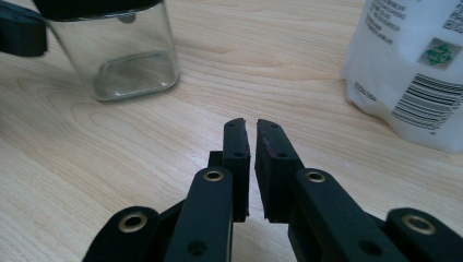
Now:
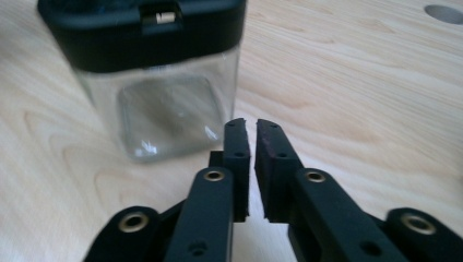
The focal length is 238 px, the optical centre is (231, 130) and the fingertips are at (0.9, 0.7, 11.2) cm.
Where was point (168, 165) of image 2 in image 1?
[126, 104]
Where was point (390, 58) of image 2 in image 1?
[304, 15]
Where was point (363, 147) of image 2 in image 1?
[271, 70]
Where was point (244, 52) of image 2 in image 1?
[187, 25]
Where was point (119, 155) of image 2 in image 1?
[88, 94]
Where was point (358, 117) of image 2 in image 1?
[271, 53]
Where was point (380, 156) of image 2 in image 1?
[283, 73]
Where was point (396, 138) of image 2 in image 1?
[298, 62]
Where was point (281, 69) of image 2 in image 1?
[215, 31]
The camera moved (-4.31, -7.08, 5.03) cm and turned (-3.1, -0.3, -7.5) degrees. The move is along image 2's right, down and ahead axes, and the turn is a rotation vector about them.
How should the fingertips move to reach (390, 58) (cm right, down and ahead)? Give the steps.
In image 1: (304, 15)
Lens distortion: small
With the camera's turn undone = (304, 15) rotated by (3.1, 0.3, 7.5) degrees = (323, 10)
Parallax in x = 323 - 390 = -67 px
Pixels from centre = 323 - 231 = 92 px
Depth = (focal length × move right - pixels from centre × move ahead) / parallax = (238 × (-4.31) - 92 × 5.03) / (-67) = (-1025.78 - 462.76) / (-67) = -1488.54 / (-67) = 22.2 cm
Right of the camera ≈ 15.0 cm
Down from the camera ≈ -6.8 cm
From the fingertips = (right, down, depth) - fingertips = (15.0, -6.8, 22.2) - (0.9, 0.7, 11.2) = (14.1, -7.5, 11.0) cm
Is that point where the fingertips would close? no
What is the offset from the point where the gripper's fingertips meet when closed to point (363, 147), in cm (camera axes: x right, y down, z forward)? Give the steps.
In image 1: (271, 70)
Lens distortion: small
With the camera's turn undone = (271, 70) rotated by (3.1, 0.3, 7.5) degrees = (281, 62)
Parallax in y = 62 - 147 = -85 px
Pixels from centre = 62 - 130 = -68 px
Depth = (focal length × move down - pixels from centre × move ahead) / parallax = (238 × (-7.08) - (-68) × 5.03) / (-85) = (-1685.04 - (-342.04)) / (-85) = -1343 / (-85) = 15.8 cm
Right of the camera = (x - centre x) × depth / focal length = (363 - 231) × 15.8 / 238 = 8.8 cm
Down from the camera = (y - centre y) × depth / focal length = (147 - 130) × 15.8 / 238 = 1.1 cm
From the fingertips = (right, down, depth) - fingertips = (8.8, 1.1, 15.8) - (0.9, 0.7, 11.2) = (7.9, 0.4, 4.6) cm
Is that point where the fingertips would close? no
